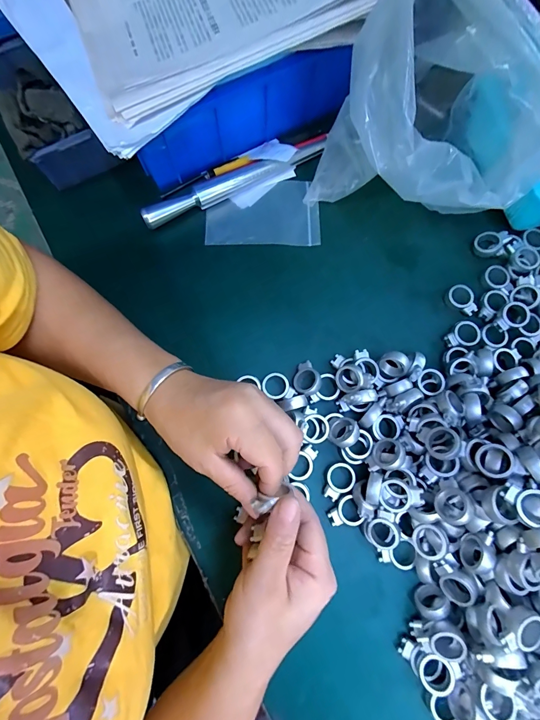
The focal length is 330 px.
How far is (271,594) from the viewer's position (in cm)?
20.7

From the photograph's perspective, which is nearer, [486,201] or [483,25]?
[483,25]

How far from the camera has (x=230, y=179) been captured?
1.191ft

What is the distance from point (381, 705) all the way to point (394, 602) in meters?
0.077

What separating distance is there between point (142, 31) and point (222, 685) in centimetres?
50.3

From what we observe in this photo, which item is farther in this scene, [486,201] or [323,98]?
[323,98]

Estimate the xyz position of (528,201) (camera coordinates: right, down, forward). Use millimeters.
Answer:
(255, -156, 330)

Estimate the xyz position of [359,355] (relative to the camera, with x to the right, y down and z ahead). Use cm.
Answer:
(8.5, -0.4, 31.8)

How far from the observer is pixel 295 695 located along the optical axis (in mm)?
275

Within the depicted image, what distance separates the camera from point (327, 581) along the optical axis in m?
0.223

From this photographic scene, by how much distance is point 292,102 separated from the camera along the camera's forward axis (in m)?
0.348

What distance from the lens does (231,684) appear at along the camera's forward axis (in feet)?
0.675

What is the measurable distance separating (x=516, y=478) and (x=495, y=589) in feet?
0.281

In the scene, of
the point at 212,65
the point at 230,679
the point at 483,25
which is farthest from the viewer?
the point at 212,65

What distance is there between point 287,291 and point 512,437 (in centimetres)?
23.8

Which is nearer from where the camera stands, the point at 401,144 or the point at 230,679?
the point at 230,679

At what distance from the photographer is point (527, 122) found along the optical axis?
26.8 centimetres

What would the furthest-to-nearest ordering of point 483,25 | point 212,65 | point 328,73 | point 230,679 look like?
point 328,73 > point 212,65 > point 483,25 > point 230,679

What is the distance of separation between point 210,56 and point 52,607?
400 millimetres

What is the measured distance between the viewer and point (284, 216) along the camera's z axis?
368 millimetres

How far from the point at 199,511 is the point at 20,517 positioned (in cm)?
16.6

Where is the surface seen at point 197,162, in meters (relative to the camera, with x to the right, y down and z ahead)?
(-0.079, -0.217, 0.367)

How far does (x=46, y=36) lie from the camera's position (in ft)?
1.032
